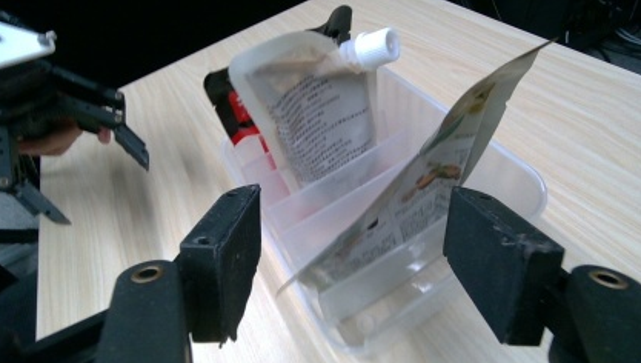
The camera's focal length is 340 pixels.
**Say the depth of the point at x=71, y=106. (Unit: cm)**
I'd say 27.9 centimetres.

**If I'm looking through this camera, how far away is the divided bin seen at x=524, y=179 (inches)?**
Roughly 7.6 inches.

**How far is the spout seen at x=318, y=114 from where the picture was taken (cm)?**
Somewhere near 22.0 centimetres.

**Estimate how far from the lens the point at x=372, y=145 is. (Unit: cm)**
26.0 centimetres or so.

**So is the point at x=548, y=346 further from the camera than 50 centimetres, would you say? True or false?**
false

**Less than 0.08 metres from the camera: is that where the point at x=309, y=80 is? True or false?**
false

